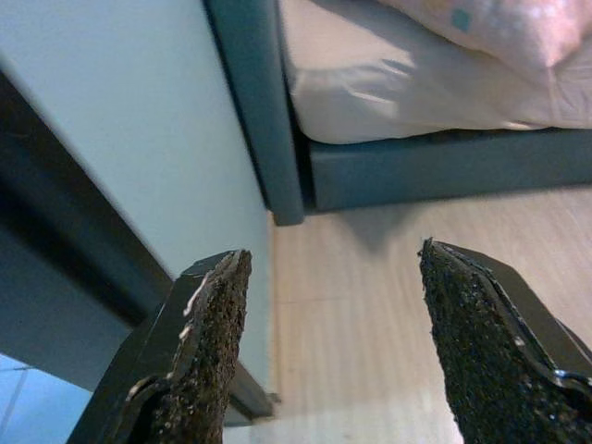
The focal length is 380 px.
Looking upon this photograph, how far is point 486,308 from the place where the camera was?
73 mm

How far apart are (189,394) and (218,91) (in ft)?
1.880

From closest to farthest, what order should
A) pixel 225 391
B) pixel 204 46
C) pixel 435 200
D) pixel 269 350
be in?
pixel 225 391 < pixel 204 46 < pixel 269 350 < pixel 435 200

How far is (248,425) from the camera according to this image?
0.681 meters

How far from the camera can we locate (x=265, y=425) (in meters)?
0.686

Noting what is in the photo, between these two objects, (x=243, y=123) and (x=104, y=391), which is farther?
(x=243, y=123)

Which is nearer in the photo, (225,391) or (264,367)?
(225,391)

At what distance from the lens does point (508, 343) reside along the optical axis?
67 millimetres

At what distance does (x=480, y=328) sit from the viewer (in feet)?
0.246

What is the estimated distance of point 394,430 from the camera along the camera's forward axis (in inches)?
25.56

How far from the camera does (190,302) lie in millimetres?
75

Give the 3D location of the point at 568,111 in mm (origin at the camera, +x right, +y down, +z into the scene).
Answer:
(512, -212, 713)

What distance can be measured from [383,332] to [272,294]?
244 mm

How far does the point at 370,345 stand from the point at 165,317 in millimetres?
734

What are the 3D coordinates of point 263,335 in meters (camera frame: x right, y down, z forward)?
(-0.063, 0.205, 0.697)

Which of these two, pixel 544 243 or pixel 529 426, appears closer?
pixel 529 426

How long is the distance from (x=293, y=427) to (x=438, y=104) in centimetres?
64.2

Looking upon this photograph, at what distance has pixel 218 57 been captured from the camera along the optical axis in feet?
1.961

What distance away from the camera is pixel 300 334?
2.579 ft

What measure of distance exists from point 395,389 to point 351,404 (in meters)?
0.085

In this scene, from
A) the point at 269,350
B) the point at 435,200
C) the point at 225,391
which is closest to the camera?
the point at 225,391

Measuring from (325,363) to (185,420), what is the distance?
72.3 centimetres

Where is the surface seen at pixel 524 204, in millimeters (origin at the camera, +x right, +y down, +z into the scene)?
(552, -45, 917)
